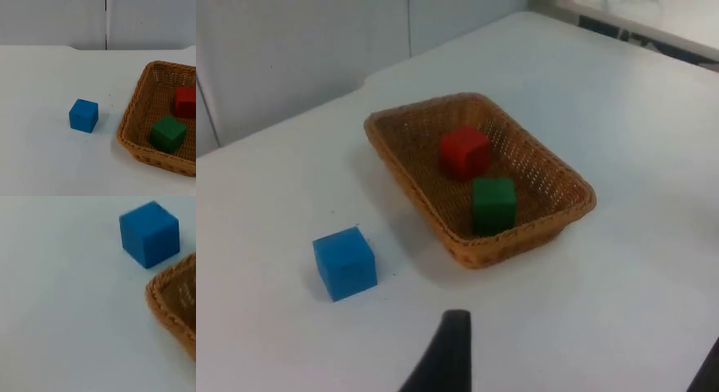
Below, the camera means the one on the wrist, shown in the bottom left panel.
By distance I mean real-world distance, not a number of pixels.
est. distance the spot at column 108, row 369 to the spot at column 178, row 355 = 6.8 centimetres
depth difference (the spot at column 188, row 204 farther than the spot at column 178, row 355) = 17.1 centimetres
more distant: the spot at column 129, row 246 or the spot at column 108, row 369 = the spot at column 129, row 246
depth reading for the spot at column 40, row 310 = 60.9 centimetres
depth at the spot at column 49, row 350 = 56.9 centimetres
estimated depth of the spot at column 46, row 352 = 56.8 centimetres
